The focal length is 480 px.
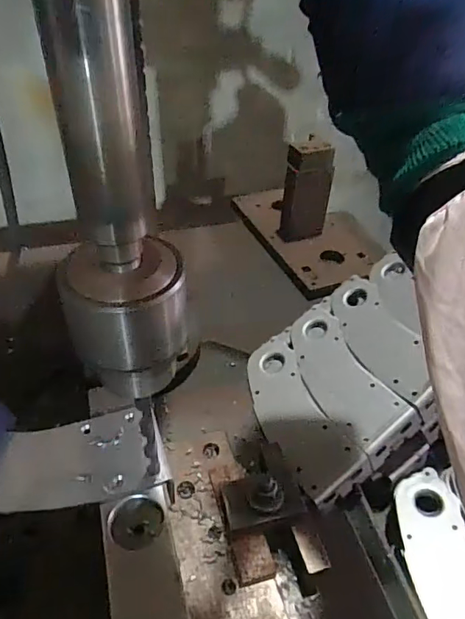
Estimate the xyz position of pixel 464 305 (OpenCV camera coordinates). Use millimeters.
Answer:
(104, -2, 217)

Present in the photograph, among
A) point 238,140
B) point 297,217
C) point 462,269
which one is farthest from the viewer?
point 238,140

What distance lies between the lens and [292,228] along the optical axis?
0.789 m

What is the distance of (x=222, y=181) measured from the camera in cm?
125.8

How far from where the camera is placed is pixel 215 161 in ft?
4.057

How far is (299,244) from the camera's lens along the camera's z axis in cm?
79.7

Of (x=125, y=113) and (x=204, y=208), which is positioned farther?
(x=204, y=208)

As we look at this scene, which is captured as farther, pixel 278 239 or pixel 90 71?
pixel 278 239

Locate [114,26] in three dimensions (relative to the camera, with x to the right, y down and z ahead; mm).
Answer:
(-34, -80, 138)

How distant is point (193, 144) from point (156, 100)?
0.130 metres

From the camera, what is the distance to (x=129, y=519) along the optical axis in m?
0.304

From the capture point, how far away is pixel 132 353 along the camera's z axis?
21.0cm

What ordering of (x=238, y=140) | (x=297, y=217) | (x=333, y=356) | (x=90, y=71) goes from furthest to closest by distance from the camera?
(x=238, y=140), (x=297, y=217), (x=333, y=356), (x=90, y=71)

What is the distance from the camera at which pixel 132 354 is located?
21.1 centimetres

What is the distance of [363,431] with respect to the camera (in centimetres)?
43.6

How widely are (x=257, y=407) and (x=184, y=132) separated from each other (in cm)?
83.7

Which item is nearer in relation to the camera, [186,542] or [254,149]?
[186,542]

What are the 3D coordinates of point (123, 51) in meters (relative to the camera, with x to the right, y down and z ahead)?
(-0.032, -0.076, 0.143)

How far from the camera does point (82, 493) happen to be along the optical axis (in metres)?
0.298

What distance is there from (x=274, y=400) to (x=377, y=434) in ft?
0.352

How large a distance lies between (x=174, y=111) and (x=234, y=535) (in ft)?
3.160

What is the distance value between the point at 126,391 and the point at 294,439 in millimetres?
262

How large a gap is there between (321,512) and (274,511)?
0.071 meters
